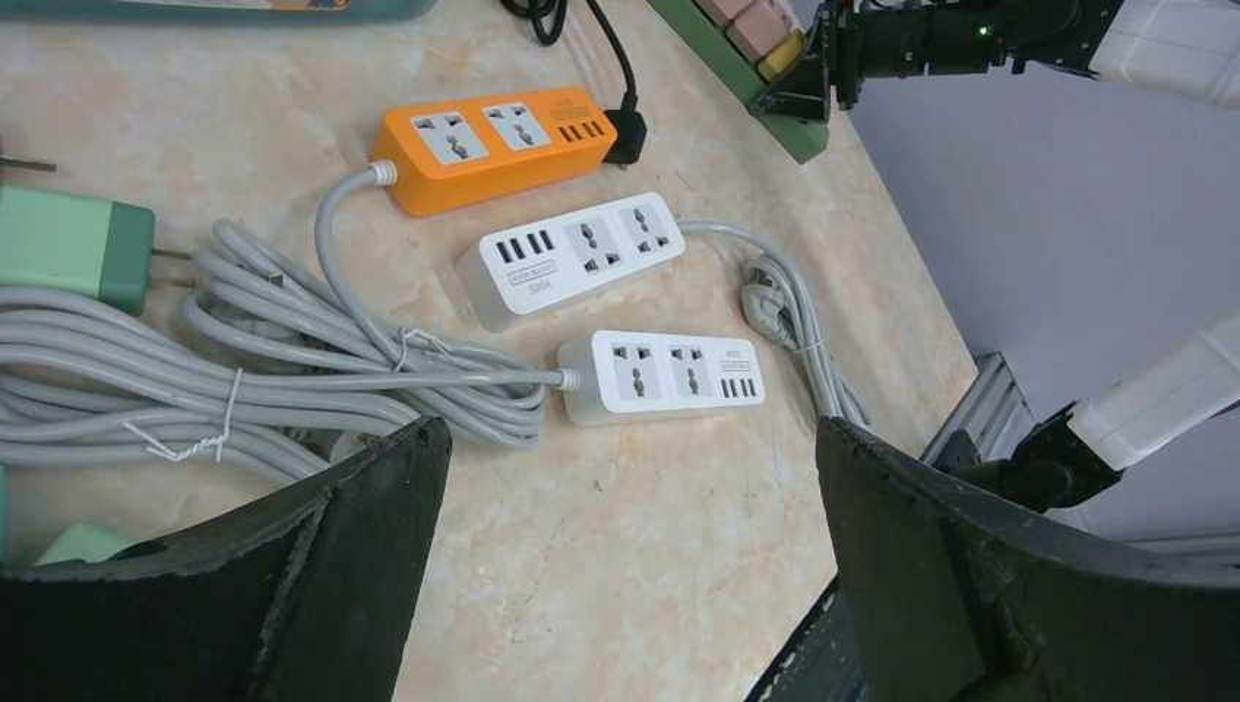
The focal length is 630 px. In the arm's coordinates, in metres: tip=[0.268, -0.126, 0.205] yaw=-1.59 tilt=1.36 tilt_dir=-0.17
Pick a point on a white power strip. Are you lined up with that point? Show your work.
White power strip: at (535, 263)
Spot straight below the gripper: (396, 541)
Offset right in the picture ≈ 0.045 m
Offset up in the picture ≈ 0.152 m
Picture right, in the arm's axes = (cos(yaw), sin(yaw)) = (cos(-1.59), sin(-1.59)) = (-0.019, -1.000)
Picture up, in the arm's axes = (-sin(yaw), cos(yaw)) = (1.000, -0.019)
Move = offset right × picture right + offset up × picture up = 0.045 × (-0.019, -1.000) + 0.152 × (1.000, -0.019) = (0.151, -0.048) m
Goal = tip + move = (0.268, -0.126) + (0.151, -0.048) = (0.419, -0.174) m
Distance to move = √(0.151² + (-0.048)²) = 0.158 m
Lined up (within 0.02 m)? 0.158 ≥ 0.02, so no
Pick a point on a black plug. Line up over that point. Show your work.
Black plug: at (626, 120)
Spot straight below the gripper: (396, 541)
Offset right in the picture ≈ 0.105 m
Offset up in the picture ≈ 0.295 m
Picture right, in the arm's axes = (cos(yaw), sin(yaw)) = (cos(-1.59), sin(-1.59)) = (-0.019, -1.000)
Picture up, in the arm's axes = (-sin(yaw), cos(yaw)) = (1.000, -0.019)
Move = offset right × picture right + offset up × picture up = 0.105 × (-0.019, -1.000) + 0.295 × (1.000, -0.019) = (0.293, -0.111) m
Goal = tip + move = (0.268, -0.126) + (0.293, -0.111) = (0.561, -0.237) m
Distance to move = √(0.293² + (-0.111)²) = 0.313 m
Lined up to begin with (within 0.02 m)? 0.313 ≥ 0.02, so no
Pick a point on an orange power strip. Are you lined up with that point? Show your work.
Orange power strip: at (475, 149)
Spot straight below the gripper: (396, 541)
Offset right in the picture ≈ -0.001 m
Offset up in the picture ≈ 0.204 m
Picture right, in the arm's axes = (cos(yaw), sin(yaw)) = (cos(-1.59), sin(-1.59)) = (-0.019, -1.000)
Picture up, in the arm's axes = (-sin(yaw), cos(yaw)) = (1.000, -0.019)
Move = offset right × picture right + offset up × picture up = -0.001 × (-0.019, -1.000) + 0.204 × (1.000, -0.019) = (0.204, -0.003) m
Goal = tip + move = (0.268, -0.126) + (0.204, -0.003) = (0.472, -0.129) m
Distance to move = √(0.204² + (-0.003)²) = 0.204 m
Lined up (within 0.02 m)? 0.204 ≥ 0.02, so no
